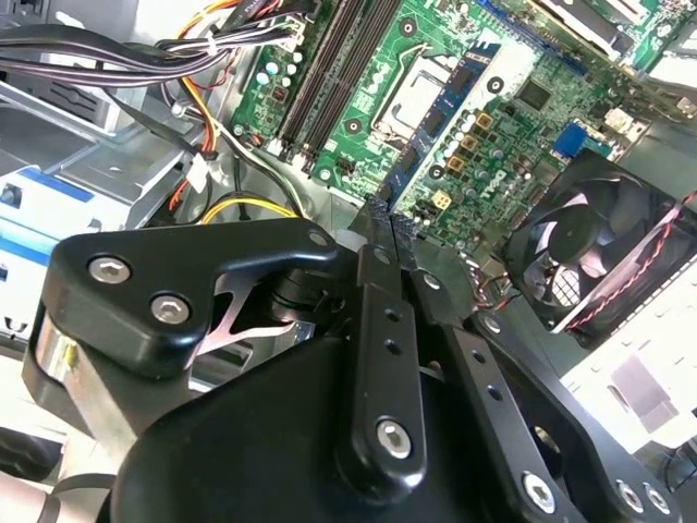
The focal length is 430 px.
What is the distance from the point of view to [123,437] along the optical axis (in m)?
0.065

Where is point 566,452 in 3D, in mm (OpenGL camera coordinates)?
(46, -40, -89)

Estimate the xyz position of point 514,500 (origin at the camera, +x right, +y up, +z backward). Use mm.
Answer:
(24, -35, -61)

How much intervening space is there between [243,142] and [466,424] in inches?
11.34

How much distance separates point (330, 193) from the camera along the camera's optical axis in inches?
13.99

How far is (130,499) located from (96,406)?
27mm

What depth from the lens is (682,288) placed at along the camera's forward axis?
0.210m

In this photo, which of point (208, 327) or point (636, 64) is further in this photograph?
point (636, 64)

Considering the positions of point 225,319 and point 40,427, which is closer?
point 225,319

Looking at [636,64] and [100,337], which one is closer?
[100,337]

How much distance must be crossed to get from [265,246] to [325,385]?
0.039 m

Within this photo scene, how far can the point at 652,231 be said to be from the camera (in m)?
0.210

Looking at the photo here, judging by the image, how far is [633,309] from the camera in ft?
0.730

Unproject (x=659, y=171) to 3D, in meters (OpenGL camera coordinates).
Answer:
(0.192, 0.054, -0.263)

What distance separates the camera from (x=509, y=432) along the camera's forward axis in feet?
0.241

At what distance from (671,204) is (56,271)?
0.247 metres

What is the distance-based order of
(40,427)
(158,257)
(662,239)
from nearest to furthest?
(158,257)
(662,239)
(40,427)

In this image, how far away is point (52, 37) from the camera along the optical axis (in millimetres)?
190

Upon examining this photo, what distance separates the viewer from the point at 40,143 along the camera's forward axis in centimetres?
19.9

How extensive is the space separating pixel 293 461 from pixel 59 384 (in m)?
0.052

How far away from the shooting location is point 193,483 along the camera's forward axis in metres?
0.052

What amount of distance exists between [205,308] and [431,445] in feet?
0.152

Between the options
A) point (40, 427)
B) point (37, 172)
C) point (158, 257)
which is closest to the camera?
point (158, 257)
